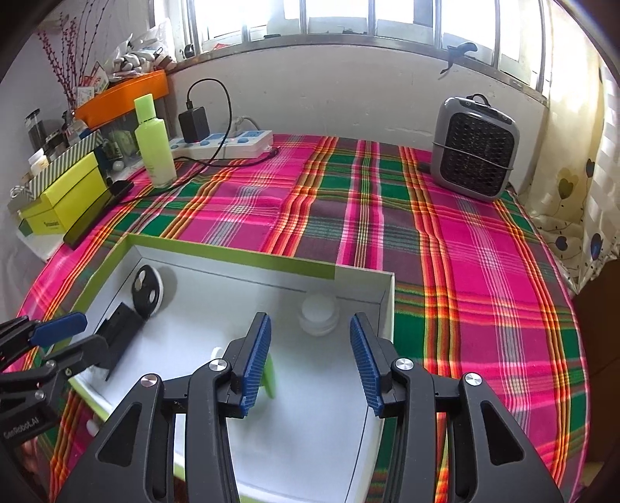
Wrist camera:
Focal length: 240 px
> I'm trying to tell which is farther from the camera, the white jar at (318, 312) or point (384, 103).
It would be point (384, 103).
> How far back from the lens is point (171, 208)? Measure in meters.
Its depth is about 0.267 m.
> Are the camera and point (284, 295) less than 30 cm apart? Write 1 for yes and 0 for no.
1
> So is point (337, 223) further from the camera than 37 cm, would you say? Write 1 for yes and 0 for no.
0
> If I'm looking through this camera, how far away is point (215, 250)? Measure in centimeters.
Around 16.8 cm.
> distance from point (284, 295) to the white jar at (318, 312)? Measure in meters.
About 0.039 m apart.
